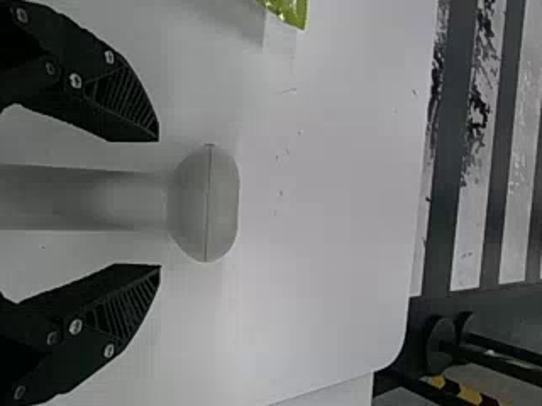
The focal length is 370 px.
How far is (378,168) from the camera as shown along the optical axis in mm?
391

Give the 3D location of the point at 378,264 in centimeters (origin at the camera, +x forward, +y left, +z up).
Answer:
(40.2, -11.9, -6.8)

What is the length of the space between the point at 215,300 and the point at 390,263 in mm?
223

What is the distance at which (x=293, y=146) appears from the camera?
317mm

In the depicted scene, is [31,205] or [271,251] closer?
[31,205]

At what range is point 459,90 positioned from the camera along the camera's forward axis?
6.706 ft

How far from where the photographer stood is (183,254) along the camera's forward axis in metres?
0.264

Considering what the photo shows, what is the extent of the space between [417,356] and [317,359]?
1.859m

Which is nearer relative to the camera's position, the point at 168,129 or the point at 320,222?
the point at 168,129

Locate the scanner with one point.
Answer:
(205,203)

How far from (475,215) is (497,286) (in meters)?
0.671

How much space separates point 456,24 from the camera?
1.982 metres

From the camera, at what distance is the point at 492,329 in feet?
8.310

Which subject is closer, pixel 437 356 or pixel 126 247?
pixel 126 247

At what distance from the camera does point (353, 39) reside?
354 millimetres

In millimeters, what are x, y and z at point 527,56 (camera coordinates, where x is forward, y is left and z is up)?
(2666, -1918, 1098)

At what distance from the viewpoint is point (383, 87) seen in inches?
15.23

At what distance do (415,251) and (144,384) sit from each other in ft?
5.916
